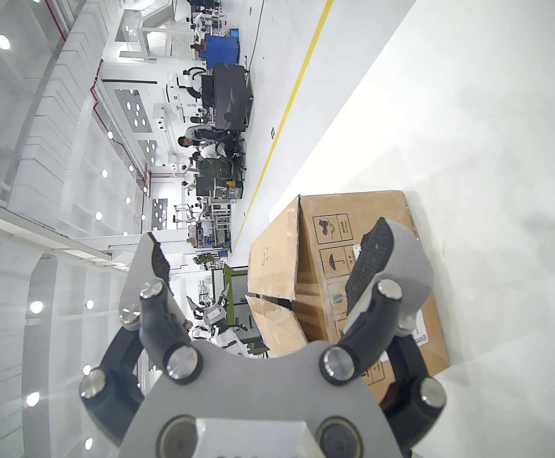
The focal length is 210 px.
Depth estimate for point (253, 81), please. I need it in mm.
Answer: 3627 mm.
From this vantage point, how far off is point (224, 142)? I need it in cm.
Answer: 445.6 cm.
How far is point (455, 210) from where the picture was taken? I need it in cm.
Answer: 21.9 cm.
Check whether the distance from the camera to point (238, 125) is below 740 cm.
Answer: Yes.
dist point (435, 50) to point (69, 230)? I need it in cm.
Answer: 585.7 cm.
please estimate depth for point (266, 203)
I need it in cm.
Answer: 325.8 cm.
